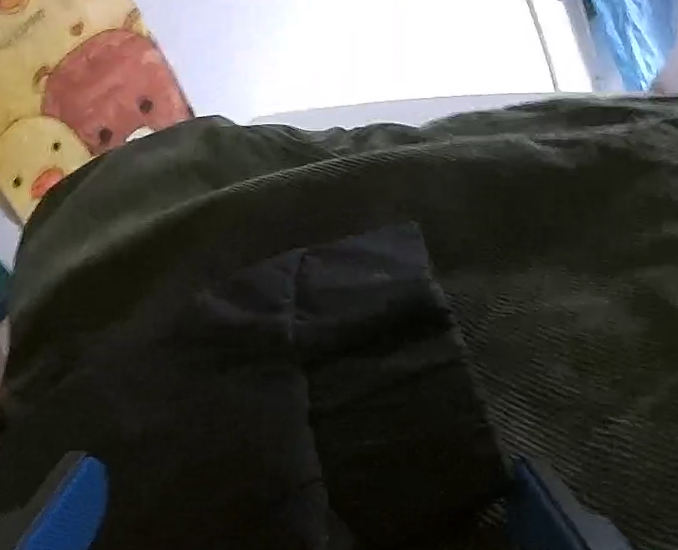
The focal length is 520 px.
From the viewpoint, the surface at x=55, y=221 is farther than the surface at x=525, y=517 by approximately 9.0 in.
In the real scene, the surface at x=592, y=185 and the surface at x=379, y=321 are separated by 4.3 in, point to point.
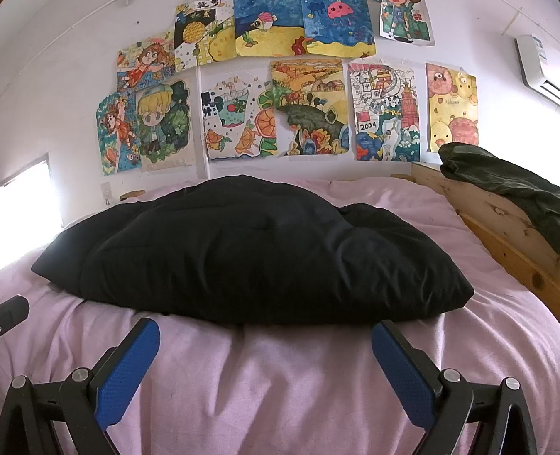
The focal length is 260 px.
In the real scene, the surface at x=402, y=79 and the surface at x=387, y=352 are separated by 38.6 in, point to point.
